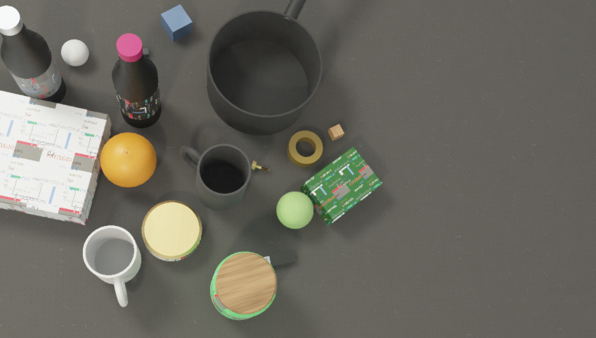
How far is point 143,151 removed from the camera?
36.88 inches

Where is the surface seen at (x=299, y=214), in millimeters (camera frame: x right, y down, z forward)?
(2, 66, 965)

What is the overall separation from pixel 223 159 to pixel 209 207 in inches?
2.93

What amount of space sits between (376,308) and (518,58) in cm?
50.3

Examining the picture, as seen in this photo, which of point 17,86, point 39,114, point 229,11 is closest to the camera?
point 39,114

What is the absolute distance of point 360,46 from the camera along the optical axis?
111.0 cm

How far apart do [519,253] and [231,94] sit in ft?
1.72

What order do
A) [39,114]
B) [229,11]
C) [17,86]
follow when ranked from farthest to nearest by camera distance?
[229,11] → [17,86] → [39,114]

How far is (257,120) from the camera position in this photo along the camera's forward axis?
0.96m

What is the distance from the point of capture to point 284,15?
1.00 metres

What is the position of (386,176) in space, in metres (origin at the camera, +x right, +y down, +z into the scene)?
(0.141, 0.012, 1.059)

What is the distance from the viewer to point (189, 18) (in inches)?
40.73

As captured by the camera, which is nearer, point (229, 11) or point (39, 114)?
point (39, 114)

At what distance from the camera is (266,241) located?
1.00 m

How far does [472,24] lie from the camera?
3.792 feet

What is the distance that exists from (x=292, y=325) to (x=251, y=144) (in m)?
0.28

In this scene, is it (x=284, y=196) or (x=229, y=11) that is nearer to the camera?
(x=284, y=196)

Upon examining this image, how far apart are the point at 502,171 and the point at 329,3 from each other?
401 millimetres

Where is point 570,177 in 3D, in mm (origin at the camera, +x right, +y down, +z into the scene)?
(456, 14, 1112)

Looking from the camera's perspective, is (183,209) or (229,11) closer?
(183,209)

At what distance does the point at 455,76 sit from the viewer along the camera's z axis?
1.12m

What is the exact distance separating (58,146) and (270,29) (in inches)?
14.38

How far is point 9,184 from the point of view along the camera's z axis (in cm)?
90.4
